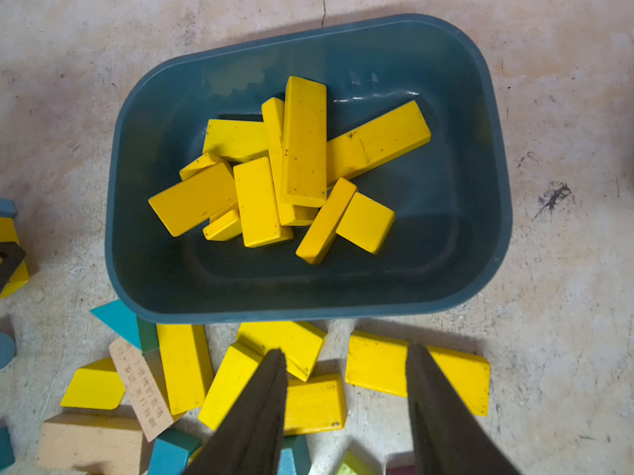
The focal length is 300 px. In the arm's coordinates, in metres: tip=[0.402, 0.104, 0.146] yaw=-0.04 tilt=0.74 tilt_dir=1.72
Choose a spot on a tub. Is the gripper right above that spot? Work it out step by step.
Tub: pixel (374, 304)
Where the gripper would land: (375, 323)
Error right in the image ≈ 0.005 m
Error up in the image ≈ 0.016 m
Image right, in the arm's axes = (cos(yaw), sin(yaw)) = (cos(-0.04), sin(-0.04)) = (0.999, -0.040)
Image up, in the arm's axes = (-sin(yaw), cos(yaw)) = (0.040, 0.999)
Move = error right · image right + error up · image up = 0.005 · (0.999, -0.040) + 0.016 · (0.040, 0.999) = (0.006, 0.016) m
New position = tip + move = (0.402, 0.104) + (0.006, 0.016) = (0.408, 0.120) m
Distance to move = √(0.006² + 0.016²) = 0.017 m
Lined up (within 0.02 m)? 0.017 < 0.02, so yes
